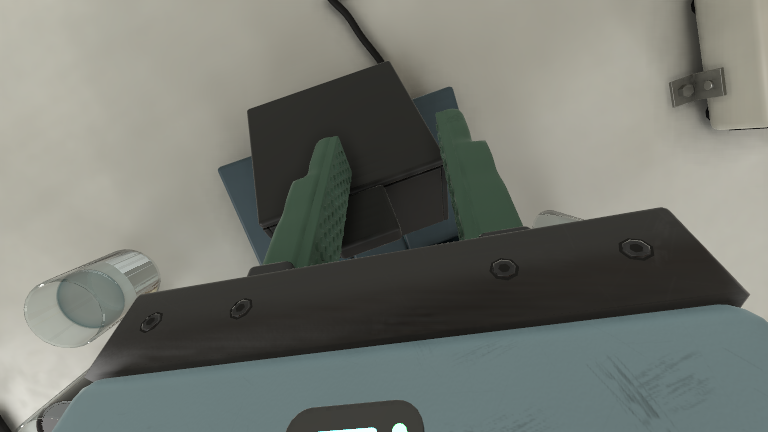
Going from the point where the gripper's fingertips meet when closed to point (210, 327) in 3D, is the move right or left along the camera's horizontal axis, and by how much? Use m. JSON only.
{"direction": "left", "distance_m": 0.036}

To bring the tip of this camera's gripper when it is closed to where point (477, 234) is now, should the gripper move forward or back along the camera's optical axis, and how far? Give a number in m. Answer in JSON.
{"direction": "back", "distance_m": 0.065}

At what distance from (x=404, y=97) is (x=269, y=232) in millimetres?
98

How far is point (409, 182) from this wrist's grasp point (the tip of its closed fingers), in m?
0.021

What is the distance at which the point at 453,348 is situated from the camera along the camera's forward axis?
0.050 meters

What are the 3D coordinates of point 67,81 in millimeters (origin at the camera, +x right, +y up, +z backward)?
(-256, 109, -278)

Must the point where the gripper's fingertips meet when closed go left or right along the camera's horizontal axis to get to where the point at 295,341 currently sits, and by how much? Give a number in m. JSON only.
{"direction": "left", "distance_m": 0.018}

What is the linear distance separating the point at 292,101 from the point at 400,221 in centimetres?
9.3

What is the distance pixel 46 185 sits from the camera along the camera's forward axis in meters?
0.291

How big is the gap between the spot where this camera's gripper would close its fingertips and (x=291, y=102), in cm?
8.1

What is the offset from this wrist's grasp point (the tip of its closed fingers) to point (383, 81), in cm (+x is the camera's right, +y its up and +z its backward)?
(-0.3, 4.4, -4.3)

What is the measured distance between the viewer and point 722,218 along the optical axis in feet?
1.160

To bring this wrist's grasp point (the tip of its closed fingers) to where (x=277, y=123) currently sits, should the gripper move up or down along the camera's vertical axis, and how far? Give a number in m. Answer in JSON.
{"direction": "up", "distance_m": 0.020}

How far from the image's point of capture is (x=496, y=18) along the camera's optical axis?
298mm

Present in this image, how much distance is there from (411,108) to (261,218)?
92 mm

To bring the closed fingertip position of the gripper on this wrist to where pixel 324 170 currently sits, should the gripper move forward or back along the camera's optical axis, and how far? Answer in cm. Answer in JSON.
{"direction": "back", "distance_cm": 2.3}

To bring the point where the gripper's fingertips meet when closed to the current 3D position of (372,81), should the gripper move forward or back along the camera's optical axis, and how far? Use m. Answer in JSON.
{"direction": "forward", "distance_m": 0.045}

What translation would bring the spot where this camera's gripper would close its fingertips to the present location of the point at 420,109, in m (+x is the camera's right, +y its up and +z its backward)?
(0.023, 0.046, -0.099)

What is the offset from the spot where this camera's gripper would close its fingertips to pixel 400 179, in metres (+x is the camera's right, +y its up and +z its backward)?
(0.005, -0.014, -0.008)

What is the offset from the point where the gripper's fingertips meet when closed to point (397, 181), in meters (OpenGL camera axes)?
(0.003, -0.015, -0.009)
